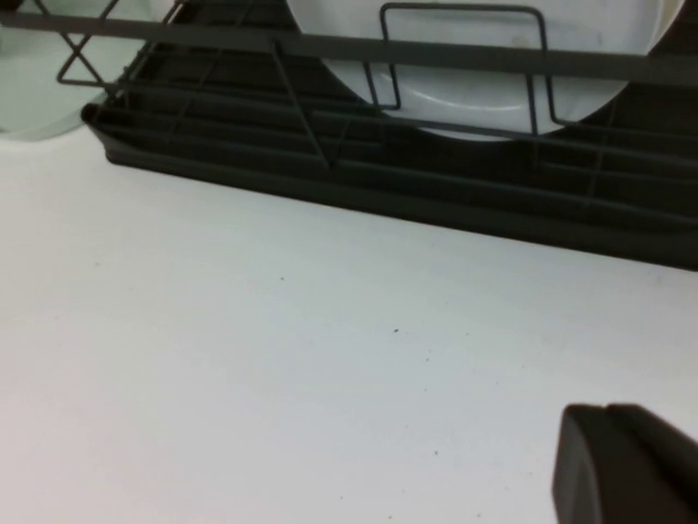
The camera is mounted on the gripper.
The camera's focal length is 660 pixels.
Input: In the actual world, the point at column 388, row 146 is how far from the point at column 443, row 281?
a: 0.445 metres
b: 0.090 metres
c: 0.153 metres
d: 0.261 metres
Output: b
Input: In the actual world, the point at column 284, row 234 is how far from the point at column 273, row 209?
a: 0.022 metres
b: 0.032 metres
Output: a
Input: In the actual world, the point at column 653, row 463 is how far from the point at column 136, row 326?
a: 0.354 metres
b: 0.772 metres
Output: a
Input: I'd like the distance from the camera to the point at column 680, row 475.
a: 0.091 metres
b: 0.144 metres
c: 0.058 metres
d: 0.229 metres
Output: a
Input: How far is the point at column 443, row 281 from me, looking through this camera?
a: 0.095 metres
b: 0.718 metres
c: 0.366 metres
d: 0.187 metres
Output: c
